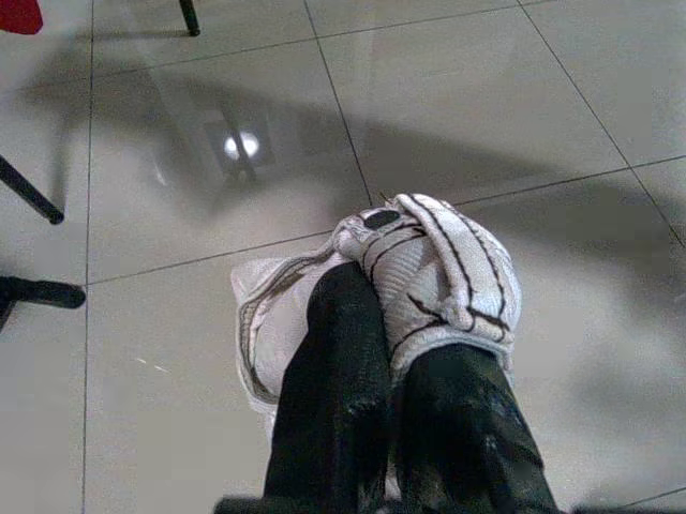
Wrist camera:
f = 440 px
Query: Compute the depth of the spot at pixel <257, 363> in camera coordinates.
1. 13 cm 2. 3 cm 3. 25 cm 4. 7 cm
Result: 1. 13 cm
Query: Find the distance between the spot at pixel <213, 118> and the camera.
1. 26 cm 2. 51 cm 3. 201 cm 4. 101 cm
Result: 4. 101 cm
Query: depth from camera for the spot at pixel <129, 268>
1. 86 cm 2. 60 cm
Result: 1. 86 cm
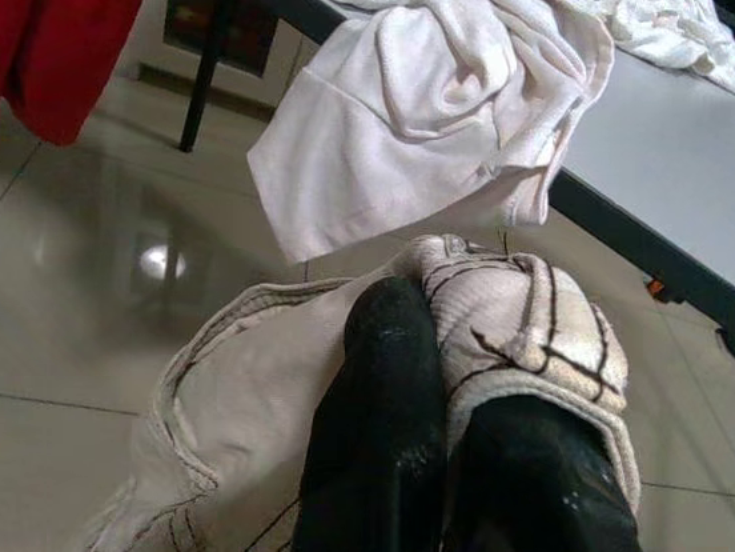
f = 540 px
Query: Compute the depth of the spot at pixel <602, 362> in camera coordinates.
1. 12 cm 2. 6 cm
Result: 2. 6 cm
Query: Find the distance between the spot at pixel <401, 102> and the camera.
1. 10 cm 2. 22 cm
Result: 2. 22 cm
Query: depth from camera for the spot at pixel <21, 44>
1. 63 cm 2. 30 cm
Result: 2. 30 cm
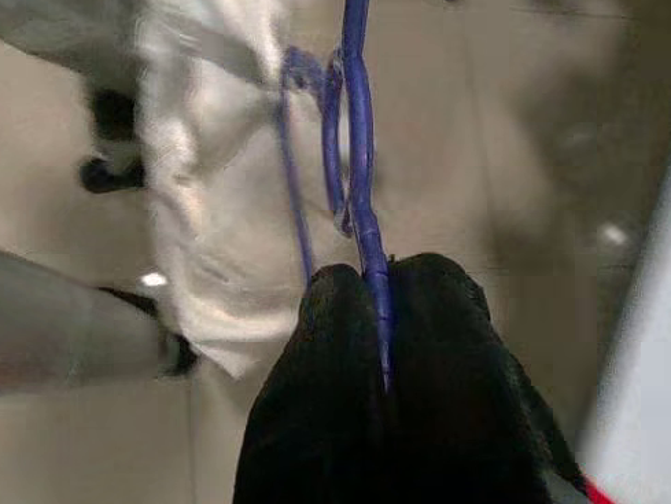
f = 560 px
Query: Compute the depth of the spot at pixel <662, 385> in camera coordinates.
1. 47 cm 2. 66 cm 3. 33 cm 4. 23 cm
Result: 4. 23 cm
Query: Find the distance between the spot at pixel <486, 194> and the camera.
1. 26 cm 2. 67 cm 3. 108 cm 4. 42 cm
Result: 3. 108 cm
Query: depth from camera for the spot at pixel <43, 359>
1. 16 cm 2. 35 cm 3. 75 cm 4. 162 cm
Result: 2. 35 cm
